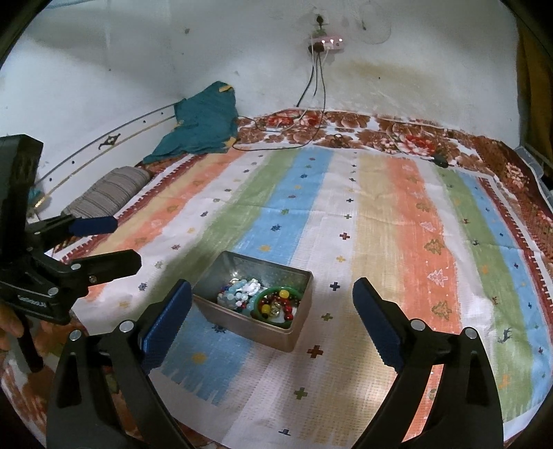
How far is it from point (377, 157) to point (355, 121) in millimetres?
312

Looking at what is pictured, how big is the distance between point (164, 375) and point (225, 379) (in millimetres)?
88

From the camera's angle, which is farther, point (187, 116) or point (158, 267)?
point (187, 116)

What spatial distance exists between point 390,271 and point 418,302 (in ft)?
0.247

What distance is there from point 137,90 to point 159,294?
1.183 meters

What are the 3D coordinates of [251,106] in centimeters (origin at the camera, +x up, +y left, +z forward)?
(67.2, 14.2, 106.3)

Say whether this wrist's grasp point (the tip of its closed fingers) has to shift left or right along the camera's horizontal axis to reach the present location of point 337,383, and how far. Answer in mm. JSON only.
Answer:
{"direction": "right", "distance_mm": 71}

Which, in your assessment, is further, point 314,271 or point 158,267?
point 158,267

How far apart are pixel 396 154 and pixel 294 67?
656 millimetres

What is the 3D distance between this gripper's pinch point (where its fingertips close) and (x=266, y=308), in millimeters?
175

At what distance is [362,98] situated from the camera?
0.825 meters

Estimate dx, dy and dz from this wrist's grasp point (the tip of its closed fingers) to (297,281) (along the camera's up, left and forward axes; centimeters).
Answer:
(-3.9, -2.7, 15.4)

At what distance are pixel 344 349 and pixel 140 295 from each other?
34.7 cm

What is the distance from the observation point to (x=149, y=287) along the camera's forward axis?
13.07 inches

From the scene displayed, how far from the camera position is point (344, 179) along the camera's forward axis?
0.554m

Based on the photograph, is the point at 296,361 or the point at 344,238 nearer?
the point at 296,361

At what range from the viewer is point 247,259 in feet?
0.987

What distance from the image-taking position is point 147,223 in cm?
50.6

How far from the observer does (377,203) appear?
0.456 m

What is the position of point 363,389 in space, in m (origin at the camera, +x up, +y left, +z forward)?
(-0.192, -0.103, 0.178)

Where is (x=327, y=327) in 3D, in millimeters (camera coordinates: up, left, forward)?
(-136, -69, 257)

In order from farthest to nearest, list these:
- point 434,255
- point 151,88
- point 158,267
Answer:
point 151,88, point 158,267, point 434,255

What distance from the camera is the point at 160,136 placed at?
3.442 feet

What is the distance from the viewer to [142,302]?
306 millimetres

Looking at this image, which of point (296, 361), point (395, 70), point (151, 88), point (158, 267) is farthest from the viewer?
point (151, 88)

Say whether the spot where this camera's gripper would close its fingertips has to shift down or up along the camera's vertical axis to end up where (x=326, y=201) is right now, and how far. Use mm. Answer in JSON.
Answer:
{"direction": "up", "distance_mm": 92}

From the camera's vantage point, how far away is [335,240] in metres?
0.385
